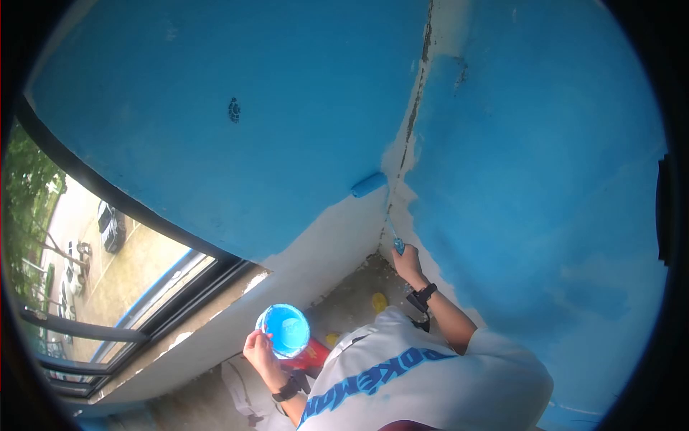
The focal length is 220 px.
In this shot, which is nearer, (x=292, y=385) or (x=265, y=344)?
(x=292, y=385)

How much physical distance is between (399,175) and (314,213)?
33.8 centimetres

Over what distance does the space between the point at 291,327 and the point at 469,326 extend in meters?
0.596

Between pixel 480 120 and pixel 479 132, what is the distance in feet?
0.076

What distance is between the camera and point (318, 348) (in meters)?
1.516

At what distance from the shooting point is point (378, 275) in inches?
67.91

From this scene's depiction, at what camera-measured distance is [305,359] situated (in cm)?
139.1

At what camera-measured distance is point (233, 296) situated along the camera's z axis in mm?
591

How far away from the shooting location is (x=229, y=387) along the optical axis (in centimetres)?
128.8

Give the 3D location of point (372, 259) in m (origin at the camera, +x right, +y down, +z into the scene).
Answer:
(0.296, 0.430, 1.838)

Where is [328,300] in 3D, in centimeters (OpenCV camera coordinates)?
(-6.9, 74.3, 169.1)

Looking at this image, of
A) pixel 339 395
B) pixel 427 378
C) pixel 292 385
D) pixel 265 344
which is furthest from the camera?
pixel 265 344

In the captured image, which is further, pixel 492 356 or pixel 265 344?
pixel 265 344

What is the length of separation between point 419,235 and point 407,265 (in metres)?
0.326

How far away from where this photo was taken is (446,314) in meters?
0.453

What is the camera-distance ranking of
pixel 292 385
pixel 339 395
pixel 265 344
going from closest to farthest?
1. pixel 339 395
2. pixel 292 385
3. pixel 265 344

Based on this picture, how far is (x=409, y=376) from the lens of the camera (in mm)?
225

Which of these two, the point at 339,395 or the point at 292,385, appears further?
the point at 292,385

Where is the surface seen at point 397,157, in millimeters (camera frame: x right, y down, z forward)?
(177, -153, 626)

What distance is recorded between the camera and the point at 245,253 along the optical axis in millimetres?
432

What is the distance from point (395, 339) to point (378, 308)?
1.286 metres

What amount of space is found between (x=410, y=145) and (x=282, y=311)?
0.652 metres

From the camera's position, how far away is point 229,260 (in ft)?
1.936
